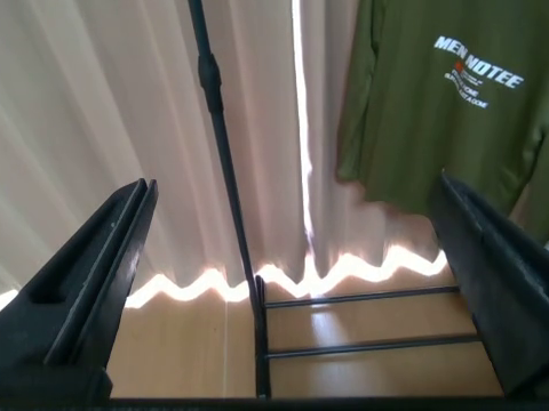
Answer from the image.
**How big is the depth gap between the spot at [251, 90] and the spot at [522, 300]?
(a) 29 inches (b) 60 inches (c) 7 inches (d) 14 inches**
a

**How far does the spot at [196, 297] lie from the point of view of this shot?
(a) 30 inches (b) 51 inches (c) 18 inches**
b

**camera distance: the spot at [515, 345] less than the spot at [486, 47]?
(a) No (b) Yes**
b

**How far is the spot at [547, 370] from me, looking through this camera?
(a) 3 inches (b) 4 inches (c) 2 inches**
b

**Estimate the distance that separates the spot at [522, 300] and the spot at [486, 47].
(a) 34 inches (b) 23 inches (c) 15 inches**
b

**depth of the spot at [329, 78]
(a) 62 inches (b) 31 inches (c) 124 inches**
b

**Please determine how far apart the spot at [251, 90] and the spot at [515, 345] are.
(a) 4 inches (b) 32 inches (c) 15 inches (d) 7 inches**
b

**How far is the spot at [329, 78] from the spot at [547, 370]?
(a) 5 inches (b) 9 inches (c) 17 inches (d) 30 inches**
d

